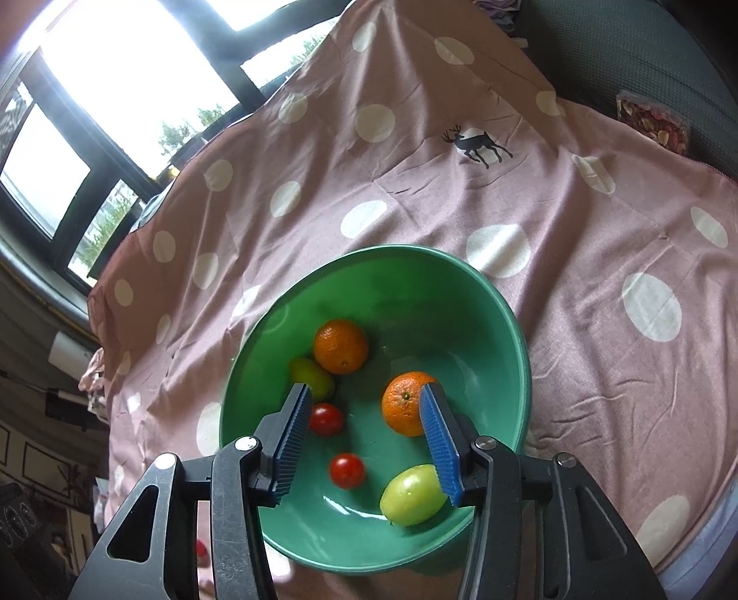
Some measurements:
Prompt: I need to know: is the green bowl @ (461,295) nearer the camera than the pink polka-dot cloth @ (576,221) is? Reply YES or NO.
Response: YES

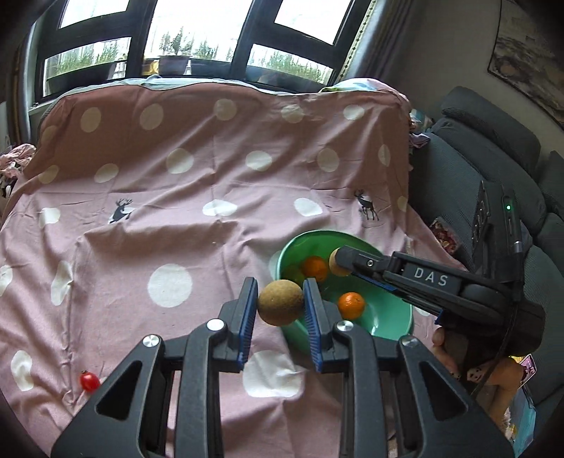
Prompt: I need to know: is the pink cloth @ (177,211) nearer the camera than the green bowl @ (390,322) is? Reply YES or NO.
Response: NO

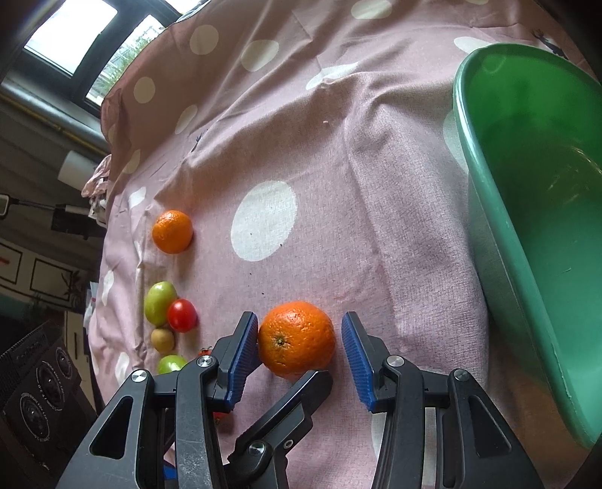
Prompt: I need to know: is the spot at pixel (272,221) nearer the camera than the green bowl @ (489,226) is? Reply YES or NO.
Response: NO

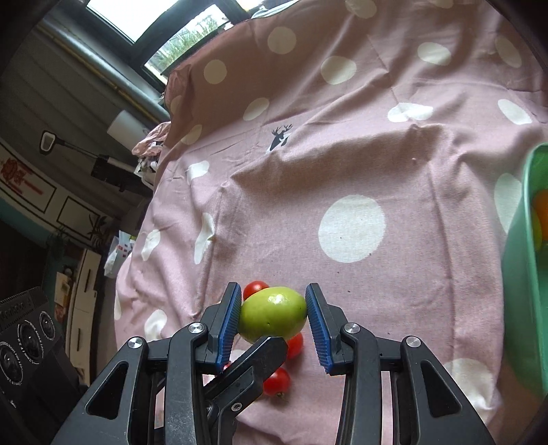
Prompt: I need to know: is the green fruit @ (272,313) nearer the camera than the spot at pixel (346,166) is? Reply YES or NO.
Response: YES

